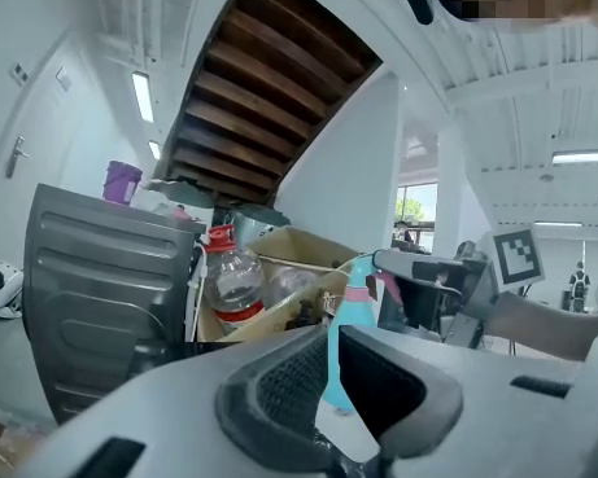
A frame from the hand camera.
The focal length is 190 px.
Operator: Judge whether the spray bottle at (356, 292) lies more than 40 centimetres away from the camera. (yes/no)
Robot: No
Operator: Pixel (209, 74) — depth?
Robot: 126.0 centimetres
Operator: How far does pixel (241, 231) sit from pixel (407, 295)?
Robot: 143.3 centimetres
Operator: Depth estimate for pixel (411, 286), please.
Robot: 21.3 centimetres
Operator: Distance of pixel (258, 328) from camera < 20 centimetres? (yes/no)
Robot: No
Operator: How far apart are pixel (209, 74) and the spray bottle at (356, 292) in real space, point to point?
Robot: 192.3 centimetres
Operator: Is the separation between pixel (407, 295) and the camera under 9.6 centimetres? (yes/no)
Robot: No
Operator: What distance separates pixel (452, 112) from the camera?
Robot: 131.8 centimetres
